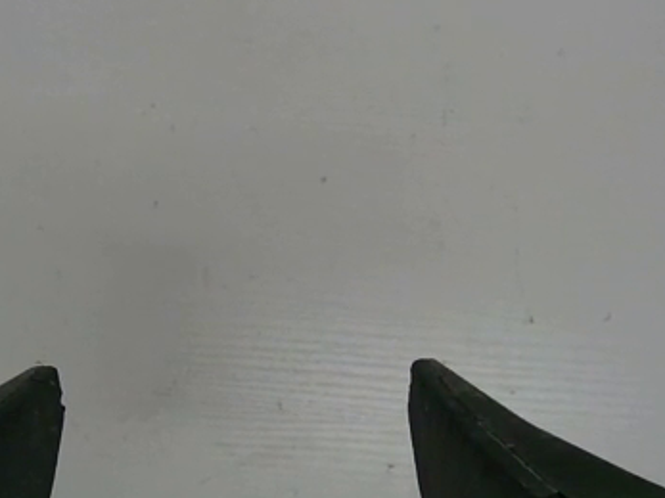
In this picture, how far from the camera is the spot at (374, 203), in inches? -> 15.5 in
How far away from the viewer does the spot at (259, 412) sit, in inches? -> 13.7 in
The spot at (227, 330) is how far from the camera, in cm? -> 36.2 cm
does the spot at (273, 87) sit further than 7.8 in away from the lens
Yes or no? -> yes
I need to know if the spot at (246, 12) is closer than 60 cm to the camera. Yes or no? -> yes
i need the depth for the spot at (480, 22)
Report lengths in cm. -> 44.5 cm
